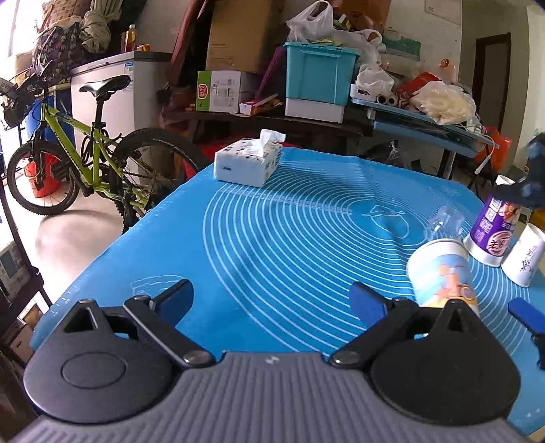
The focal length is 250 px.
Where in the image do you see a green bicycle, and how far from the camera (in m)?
(85, 153), 0.727 m

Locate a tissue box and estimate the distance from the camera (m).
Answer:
(248,159), 0.393 m

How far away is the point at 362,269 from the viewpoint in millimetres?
255

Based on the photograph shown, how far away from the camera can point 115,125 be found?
1123 millimetres

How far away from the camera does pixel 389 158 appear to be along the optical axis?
38.10 inches

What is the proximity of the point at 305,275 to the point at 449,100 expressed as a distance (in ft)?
3.282

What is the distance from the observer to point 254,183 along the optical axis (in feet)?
1.344

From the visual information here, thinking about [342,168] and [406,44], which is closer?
[342,168]

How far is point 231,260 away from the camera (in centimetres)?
25.2

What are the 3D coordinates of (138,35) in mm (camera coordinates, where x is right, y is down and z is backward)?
(-968, -1339, -1258)

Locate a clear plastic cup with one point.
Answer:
[442,222]

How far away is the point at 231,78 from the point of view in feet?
3.320

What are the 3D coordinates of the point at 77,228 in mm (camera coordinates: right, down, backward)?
(-956, 31, -968)

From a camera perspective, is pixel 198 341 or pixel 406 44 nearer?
pixel 198 341

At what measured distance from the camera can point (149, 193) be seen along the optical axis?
2.636 feet

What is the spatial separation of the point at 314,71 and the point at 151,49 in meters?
1.203

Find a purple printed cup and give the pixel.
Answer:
[493, 232]

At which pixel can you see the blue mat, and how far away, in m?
[290, 238], 0.294 m

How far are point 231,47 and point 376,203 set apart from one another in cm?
103.9

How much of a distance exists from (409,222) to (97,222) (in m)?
1.267

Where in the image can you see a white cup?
[525,258]

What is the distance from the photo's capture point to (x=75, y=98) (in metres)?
1.080

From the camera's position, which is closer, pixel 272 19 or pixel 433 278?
pixel 433 278
